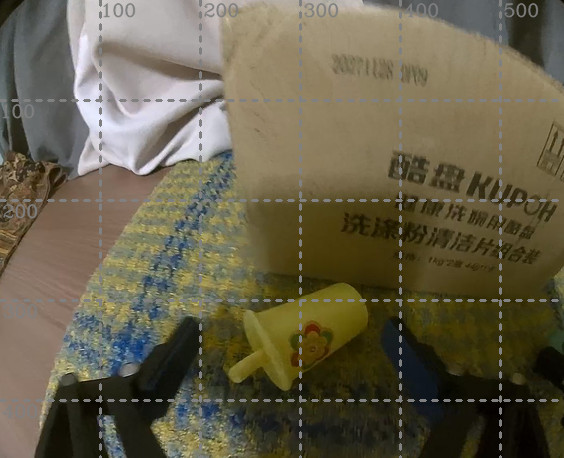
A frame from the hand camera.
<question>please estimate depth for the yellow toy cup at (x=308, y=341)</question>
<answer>0.096 meters</answer>
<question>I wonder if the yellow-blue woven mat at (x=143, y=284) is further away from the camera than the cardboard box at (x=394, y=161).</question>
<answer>Yes</answer>
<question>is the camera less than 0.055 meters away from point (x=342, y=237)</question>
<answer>No</answer>
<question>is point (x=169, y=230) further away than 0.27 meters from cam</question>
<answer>No</answer>
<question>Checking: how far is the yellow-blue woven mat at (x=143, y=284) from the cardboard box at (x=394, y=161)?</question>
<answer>0.178 meters</answer>
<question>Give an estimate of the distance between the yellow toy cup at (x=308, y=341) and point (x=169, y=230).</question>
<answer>0.160 meters</answer>
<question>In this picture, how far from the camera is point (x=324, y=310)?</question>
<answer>0.107 meters</answer>
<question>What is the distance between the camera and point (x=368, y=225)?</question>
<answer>0.112 meters</answer>
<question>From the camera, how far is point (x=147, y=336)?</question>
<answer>0.130 meters</answer>
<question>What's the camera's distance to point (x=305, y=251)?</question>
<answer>0.136 meters</answer>
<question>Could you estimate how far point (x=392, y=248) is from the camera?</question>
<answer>0.119 meters</answer>
